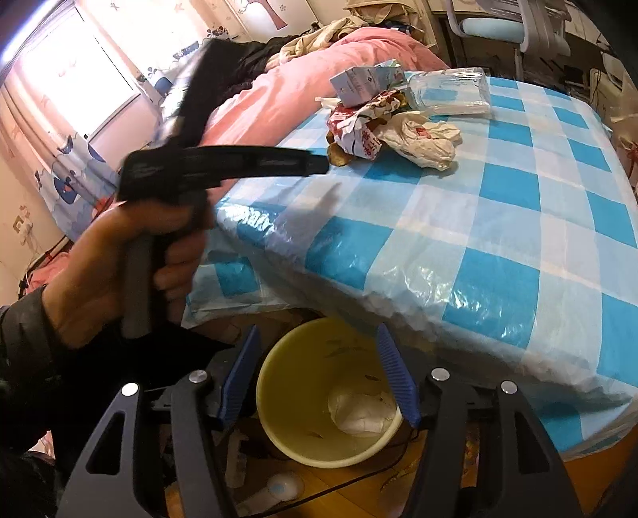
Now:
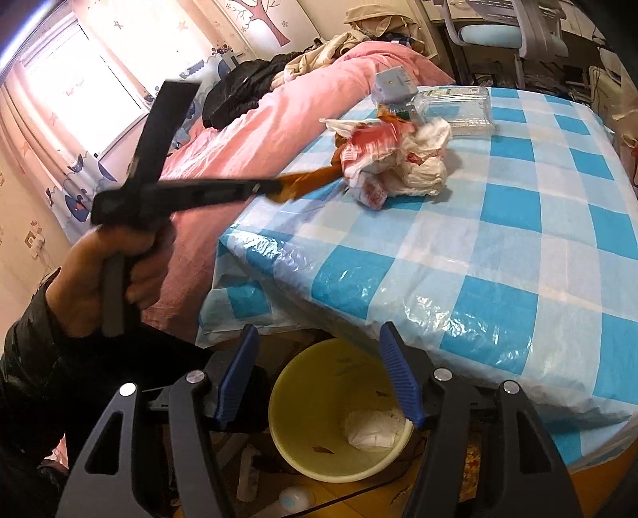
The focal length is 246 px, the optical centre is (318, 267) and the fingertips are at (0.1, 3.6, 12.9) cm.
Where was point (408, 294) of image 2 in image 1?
[408, 263]
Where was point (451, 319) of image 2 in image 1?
[453, 290]
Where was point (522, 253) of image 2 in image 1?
[522, 229]
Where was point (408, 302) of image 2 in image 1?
[408, 272]
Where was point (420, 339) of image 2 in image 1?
[421, 310]
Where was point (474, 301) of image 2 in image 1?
[476, 273]
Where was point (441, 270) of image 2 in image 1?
[441, 241]
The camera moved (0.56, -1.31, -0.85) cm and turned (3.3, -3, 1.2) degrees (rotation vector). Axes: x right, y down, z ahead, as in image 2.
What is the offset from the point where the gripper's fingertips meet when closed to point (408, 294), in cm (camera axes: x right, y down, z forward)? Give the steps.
Match in image 1: (408, 263)
Lens distortion: too large to triangulate
Depth by eye: about 15.9 cm
Right of the camera: about 6.1 cm
Down from the camera: about 1.8 cm
From the fingertips = (right, down, depth) - fingertips = (6.1, 1.8, 15.9) - (0.1, 3.6, 12.9) = (6.0, -1.8, 3.0) cm
Would the fingertips close on that exact spot? no
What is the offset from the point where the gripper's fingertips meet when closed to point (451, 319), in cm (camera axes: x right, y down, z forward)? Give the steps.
Match in image 1: (453, 290)
Lens distortion: large, but it has little effect on this depth
With the camera's turn undone = (453, 290) rotated by (-3.3, 3, -1.2) degrees = (472, 302)
Parallax in x = 472 - 451 = 21 px
Pixels from centre = 472 - 318 = 154 px
Depth = (focal length * move right - pixels from centre * move ahead) / parallax = (246 * 0.56 - 154 * (-0.85)) / 21 = (137.76 - (-130.9)) / 21 = 268.66 / 21 = 12.8 cm
Right of the camera: about 7.8 cm
Down from the camera: about 3.1 cm
From the fingertips = (right, down, depth) - fingertips = (7.8, 3.1, 12.8) - (0.1, 3.6, 12.9) = (7.7, -0.5, -0.1) cm
Would the fingertips close on that exact spot? no
